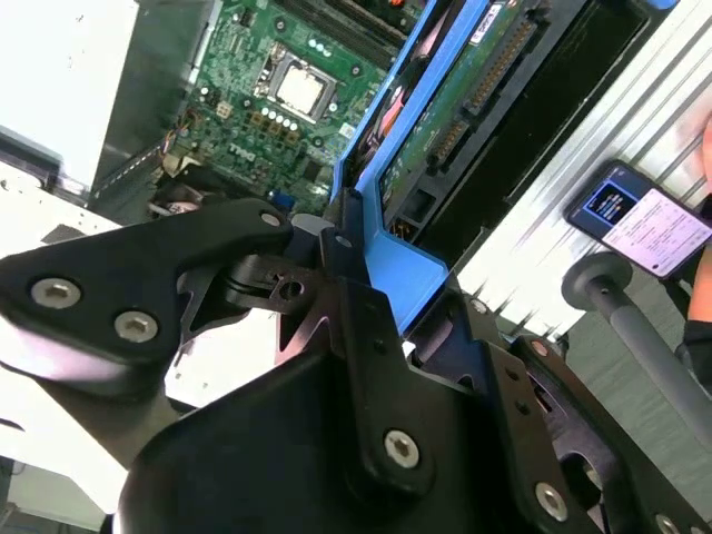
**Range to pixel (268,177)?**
Roughly 447 mm.

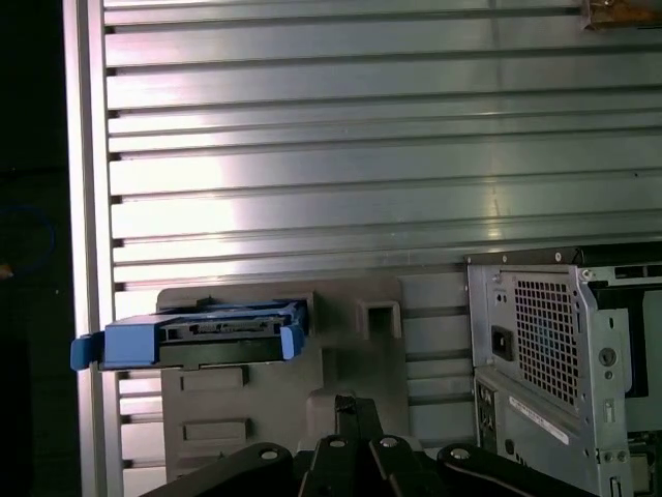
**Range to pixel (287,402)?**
Roughly 362 mm.

